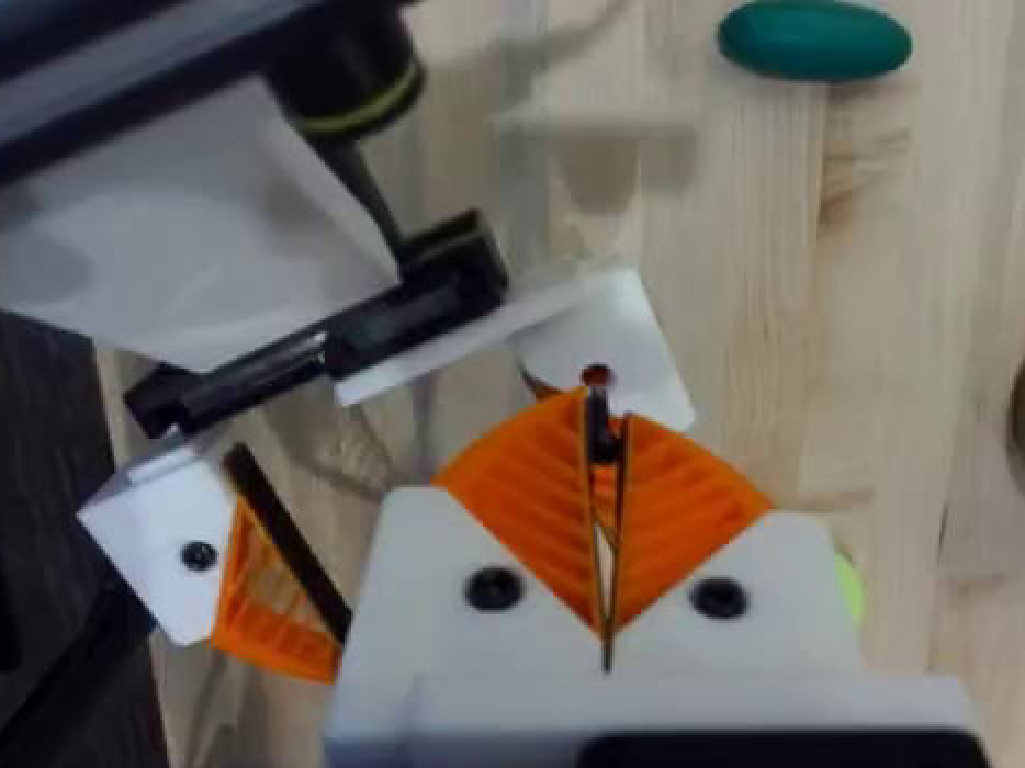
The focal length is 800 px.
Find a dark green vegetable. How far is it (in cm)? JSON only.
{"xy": [797, 40], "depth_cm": 35.8}
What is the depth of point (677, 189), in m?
0.40
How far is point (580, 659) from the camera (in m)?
0.13
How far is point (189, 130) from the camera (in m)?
0.12
